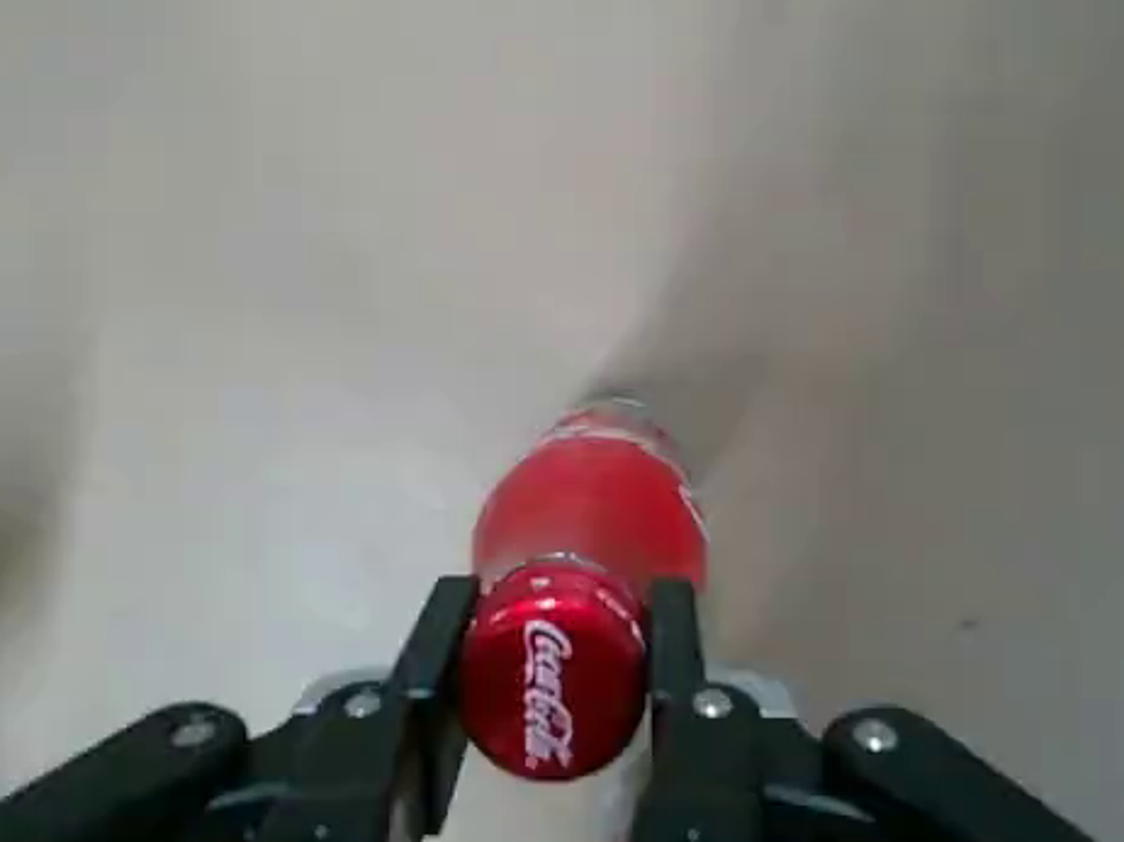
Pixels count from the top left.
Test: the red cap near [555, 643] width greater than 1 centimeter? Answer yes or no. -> yes
